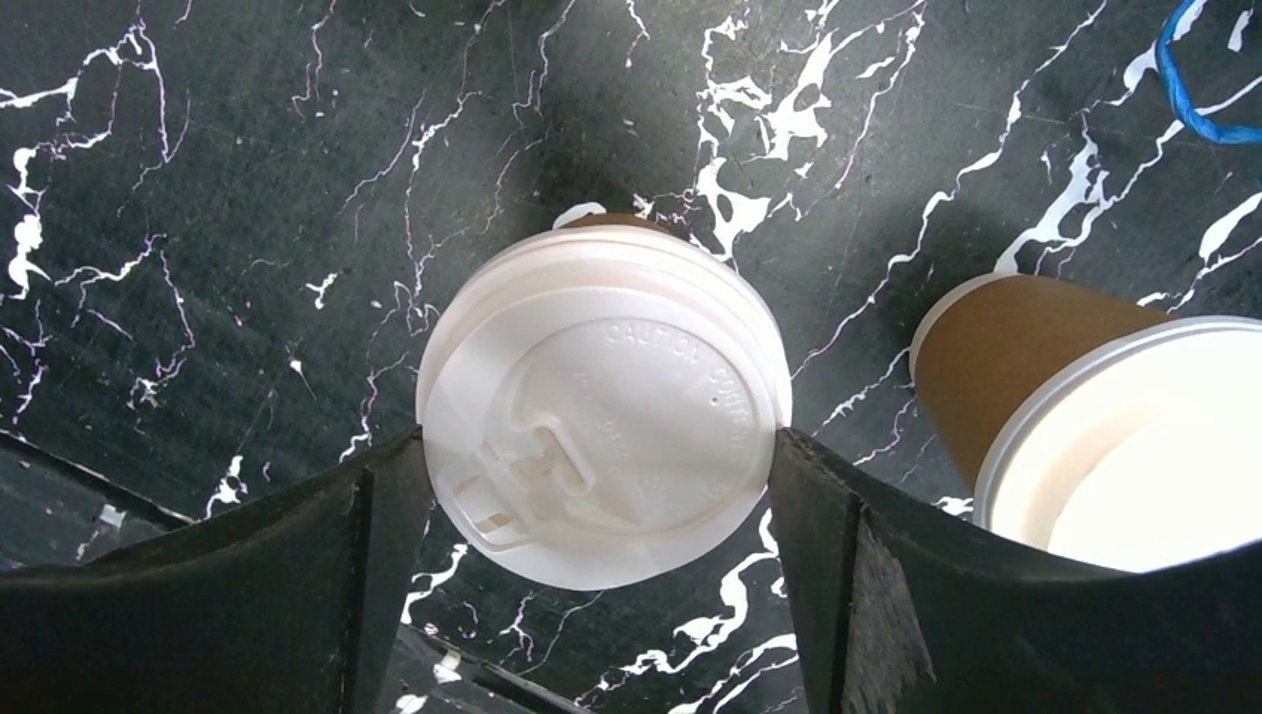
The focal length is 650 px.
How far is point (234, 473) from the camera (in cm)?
26.8
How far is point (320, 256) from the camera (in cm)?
22.9
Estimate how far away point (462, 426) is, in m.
0.135
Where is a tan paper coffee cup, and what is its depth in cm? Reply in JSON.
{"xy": [1014, 326], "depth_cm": 19.0}
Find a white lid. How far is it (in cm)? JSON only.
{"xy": [601, 386], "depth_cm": 13.1}
